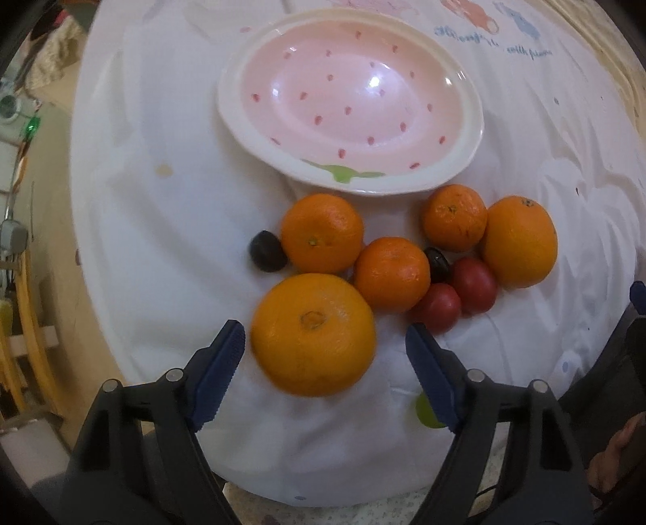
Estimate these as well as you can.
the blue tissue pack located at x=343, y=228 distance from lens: not visible
pink strawberry plate (x, y): x=475, y=117
lens-to-surface at x=201, y=206 distance: 13.6 cm
